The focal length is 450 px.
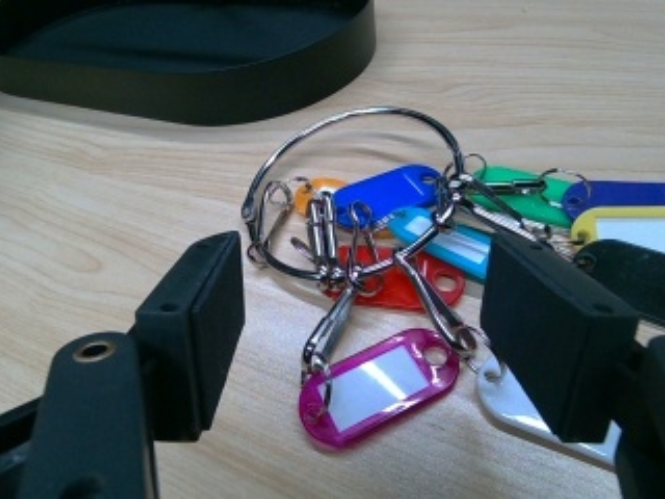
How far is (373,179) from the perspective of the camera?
177 millimetres

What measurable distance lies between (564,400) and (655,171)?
0.466 ft

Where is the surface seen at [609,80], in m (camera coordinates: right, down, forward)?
(0.133, -0.081, 0.216)

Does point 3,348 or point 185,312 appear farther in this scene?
point 3,348

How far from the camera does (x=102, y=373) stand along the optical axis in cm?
6.1

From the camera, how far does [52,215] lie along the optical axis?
202mm

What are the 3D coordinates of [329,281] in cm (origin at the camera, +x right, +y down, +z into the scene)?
(-0.1, 1.0, 14.5)

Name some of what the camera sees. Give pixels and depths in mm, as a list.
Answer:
- key tags (468,240): 153 mm

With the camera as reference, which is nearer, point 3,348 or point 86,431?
point 86,431

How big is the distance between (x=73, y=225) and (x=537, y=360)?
0.625 ft

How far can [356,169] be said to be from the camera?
196mm

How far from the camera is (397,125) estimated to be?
0.212m

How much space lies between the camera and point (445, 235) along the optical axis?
15.3 cm

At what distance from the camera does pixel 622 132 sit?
190 millimetres

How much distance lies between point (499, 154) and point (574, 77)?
0.072 m

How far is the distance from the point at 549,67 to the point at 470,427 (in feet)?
0.634

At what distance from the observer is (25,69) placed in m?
0.263

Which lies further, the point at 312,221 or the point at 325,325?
the point at 312,221
